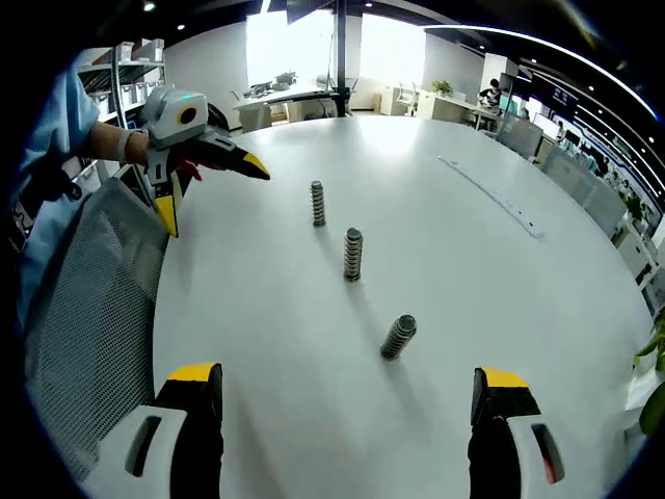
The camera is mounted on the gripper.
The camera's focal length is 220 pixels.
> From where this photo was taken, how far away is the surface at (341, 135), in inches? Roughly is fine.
Approximately 21 in.
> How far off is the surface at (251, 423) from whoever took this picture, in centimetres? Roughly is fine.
Depth: 13 cm.
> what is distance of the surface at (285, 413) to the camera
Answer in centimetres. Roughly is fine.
Depth: 14 cm.
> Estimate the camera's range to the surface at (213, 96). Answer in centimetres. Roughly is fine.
Roughly 255 cm.
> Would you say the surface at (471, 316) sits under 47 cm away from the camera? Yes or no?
yes
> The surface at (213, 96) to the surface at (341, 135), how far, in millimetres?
Roughly 4077 mm.
